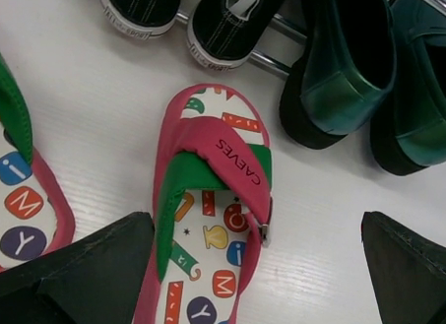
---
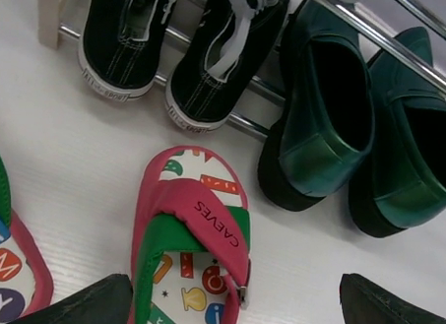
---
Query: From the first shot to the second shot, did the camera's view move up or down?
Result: up
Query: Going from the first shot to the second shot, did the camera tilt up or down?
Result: up
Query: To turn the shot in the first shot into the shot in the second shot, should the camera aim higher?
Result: yes
